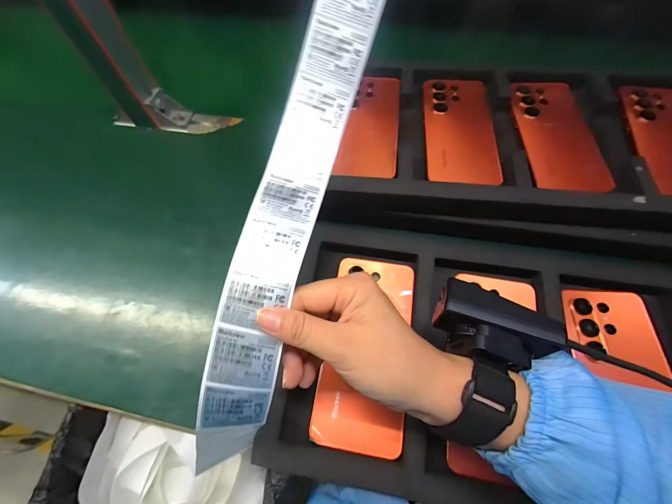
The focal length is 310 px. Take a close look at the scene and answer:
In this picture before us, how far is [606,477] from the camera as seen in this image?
14.8 centimetres

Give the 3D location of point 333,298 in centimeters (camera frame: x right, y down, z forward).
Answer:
(-0.1, 2.8, 18.4)

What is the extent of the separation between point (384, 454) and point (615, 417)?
0.161 m

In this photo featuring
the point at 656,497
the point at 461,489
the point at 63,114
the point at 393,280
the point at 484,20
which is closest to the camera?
the point at 656,497

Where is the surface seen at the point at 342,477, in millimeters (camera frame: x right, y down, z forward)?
(5, 183, 249)

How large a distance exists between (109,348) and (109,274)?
9.5 cm

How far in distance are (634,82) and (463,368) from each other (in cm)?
43.5

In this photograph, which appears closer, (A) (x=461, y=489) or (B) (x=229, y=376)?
(B) (x=229, y=376)

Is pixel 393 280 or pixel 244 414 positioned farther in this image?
pixel 393 280

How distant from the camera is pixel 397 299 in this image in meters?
0.302

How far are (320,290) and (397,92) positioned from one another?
1.033 feet

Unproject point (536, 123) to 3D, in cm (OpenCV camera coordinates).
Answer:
(23.0, -14.7, 35.2)

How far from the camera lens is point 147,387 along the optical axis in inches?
11.76

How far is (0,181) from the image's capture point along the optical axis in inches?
16.85

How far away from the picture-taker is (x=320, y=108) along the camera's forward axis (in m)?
0.224

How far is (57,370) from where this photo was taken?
305mm

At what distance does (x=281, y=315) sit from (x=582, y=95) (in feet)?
1.477

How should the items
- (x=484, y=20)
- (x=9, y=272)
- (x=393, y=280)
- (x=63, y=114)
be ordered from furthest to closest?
1. (x=484, y=20)
2. (x=63, y=114)
3. (x=9, y=272)
4. (x=393, y=280)

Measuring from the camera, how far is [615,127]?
0.348m

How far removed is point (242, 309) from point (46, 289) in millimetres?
316

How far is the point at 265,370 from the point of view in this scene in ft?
0.624

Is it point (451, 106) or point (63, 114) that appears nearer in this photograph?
point (451, 106)

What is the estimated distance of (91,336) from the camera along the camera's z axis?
0.321 meters
